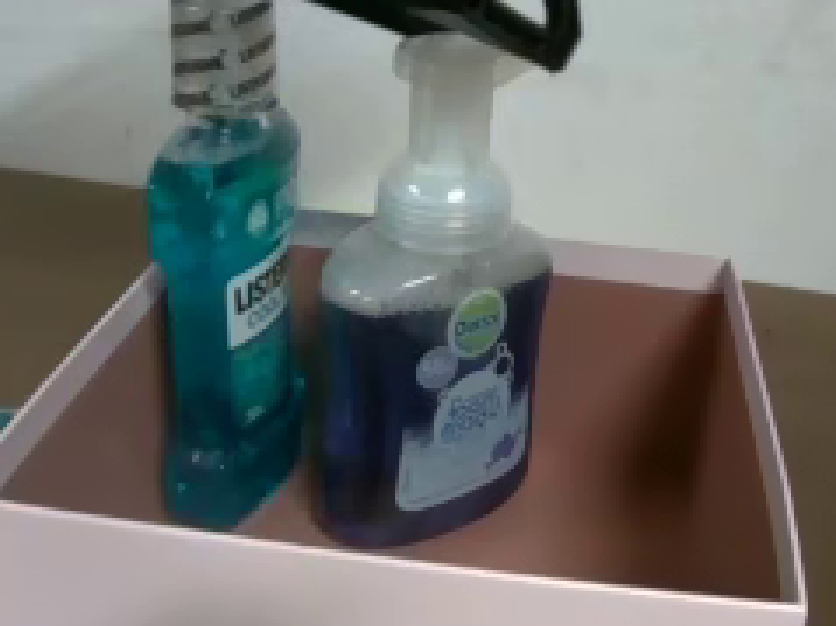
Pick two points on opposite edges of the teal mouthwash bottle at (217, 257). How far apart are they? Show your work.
Real size: about 4.1 cm
Endpoints: (156, 258), (289, 256)
Apparent size = sqrt((289 - 156)^2 + (258 - 256)^2) = 133 px
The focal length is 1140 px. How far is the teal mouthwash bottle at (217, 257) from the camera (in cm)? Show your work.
Distance from the camera = focal length * real size / apparent size = 1140 * 4.1 / 133 = 35.1 cm
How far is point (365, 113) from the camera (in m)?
0.627
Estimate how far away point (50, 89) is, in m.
0.667
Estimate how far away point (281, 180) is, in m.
0.351
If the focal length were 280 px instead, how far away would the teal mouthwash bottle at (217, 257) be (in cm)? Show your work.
Distance from the camera = focal length * real size / apparent size = 280 * 4.1 / 133 = 8.6 cm
